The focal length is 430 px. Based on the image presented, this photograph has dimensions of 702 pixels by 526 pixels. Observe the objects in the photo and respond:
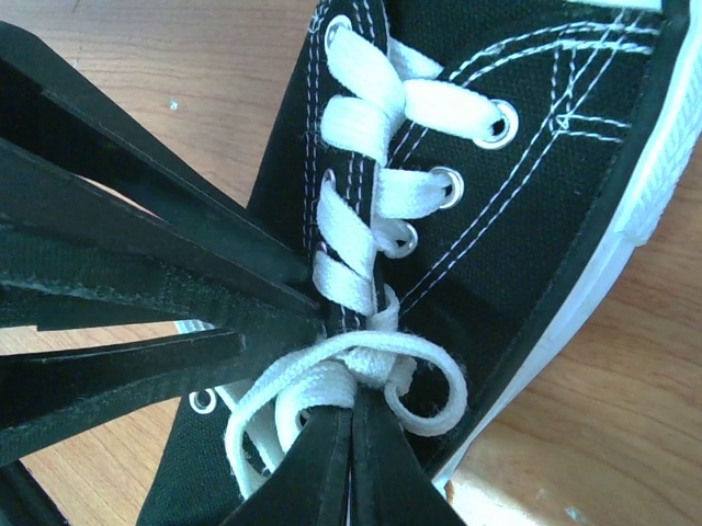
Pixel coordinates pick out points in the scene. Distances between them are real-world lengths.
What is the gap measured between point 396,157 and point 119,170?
0.186ft

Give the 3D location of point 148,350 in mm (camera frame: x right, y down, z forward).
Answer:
(-42, 18, 88)

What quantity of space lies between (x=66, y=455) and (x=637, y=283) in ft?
0.846

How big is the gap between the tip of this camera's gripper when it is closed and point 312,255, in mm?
38

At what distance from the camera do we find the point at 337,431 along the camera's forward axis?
74mm

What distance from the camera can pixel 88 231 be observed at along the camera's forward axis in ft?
0.198

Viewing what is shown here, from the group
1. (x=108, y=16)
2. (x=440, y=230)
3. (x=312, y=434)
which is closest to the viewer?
(x=312, y=434)

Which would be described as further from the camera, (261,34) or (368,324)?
(261,34)

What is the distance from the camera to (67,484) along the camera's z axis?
0.213 m

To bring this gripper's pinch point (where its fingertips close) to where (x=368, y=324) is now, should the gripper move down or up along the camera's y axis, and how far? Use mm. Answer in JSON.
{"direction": "up", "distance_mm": 21}

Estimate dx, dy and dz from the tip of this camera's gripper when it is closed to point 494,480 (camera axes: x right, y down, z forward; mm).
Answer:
(36, 23, 15)

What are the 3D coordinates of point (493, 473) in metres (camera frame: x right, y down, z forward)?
(0.037, 0.055, 0.110)

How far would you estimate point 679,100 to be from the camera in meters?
0.075

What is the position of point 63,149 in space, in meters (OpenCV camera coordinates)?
(-0.056, -0.022, 0.083)

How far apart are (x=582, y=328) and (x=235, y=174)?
0.127m

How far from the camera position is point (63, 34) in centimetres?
23.9

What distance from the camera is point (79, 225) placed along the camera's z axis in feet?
0.197

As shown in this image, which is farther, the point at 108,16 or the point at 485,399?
the point at 108,16

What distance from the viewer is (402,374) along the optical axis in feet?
0.299

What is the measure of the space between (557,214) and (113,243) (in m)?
0.077

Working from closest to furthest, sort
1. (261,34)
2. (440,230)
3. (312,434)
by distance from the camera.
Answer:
(312,434), (440,230), (261,34)

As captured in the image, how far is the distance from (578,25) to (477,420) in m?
0.077

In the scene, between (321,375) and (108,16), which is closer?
(321,375)

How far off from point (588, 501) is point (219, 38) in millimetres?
196

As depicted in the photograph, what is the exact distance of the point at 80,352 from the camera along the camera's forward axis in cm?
8.7

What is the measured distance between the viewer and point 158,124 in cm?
19.0

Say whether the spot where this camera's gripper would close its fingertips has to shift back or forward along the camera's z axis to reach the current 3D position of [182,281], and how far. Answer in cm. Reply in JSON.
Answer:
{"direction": "back", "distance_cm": 2.7}
